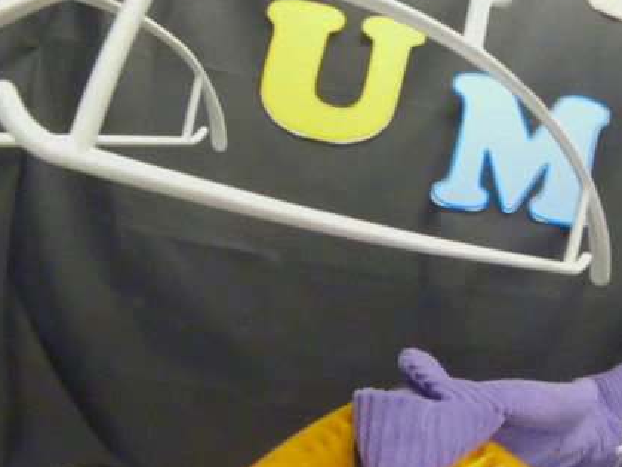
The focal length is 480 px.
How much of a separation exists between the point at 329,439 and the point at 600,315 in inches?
41.60

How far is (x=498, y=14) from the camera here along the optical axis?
0.86 m

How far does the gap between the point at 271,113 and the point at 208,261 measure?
1.194 ft

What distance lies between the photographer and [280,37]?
91.7cm

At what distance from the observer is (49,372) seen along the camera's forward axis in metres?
1.00

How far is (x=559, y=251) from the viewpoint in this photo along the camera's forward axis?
3.026 feet

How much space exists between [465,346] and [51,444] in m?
1.07

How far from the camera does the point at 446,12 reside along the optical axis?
2.868ft

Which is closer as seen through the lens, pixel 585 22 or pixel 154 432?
pixel 585 22

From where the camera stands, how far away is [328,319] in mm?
942

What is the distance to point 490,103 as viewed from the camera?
0.89m

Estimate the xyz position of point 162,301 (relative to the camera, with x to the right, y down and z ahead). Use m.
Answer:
(-0.309, 0.167, 0.945)

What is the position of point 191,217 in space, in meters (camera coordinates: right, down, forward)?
(-0.238, -0.031, 0.923)

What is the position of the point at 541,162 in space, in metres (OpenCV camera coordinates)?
(0.480, -0.158, 0.895)

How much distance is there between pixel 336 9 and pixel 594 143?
2.153 ft

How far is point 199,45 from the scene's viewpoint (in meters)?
0.92

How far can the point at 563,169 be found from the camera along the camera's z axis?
889 millimetres

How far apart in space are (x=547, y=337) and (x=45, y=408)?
1.21 meters

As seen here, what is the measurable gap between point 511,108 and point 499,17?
0.24 m
